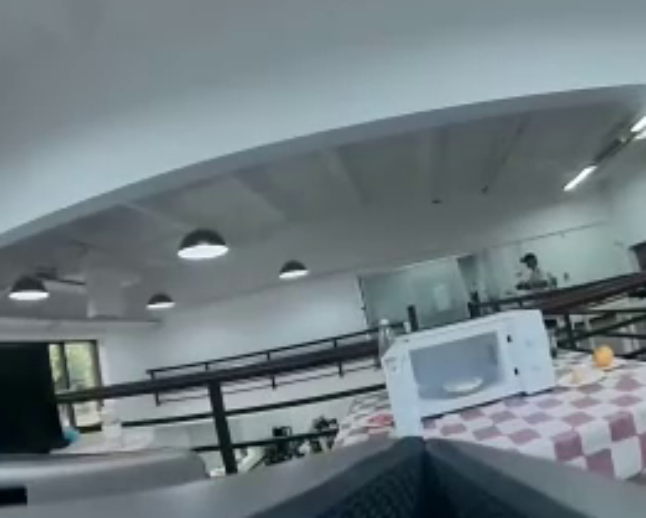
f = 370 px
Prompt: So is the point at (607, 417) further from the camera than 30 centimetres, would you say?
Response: yes

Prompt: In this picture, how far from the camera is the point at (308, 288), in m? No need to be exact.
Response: approximately 5.84 metres

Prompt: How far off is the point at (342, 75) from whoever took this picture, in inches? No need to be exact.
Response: approximately 80 inches

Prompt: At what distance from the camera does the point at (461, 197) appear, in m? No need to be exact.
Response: approximately 5.40 metres

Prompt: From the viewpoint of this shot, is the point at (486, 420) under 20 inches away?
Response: no

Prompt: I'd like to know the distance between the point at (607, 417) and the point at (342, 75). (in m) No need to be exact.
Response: approximately 2.07 metres

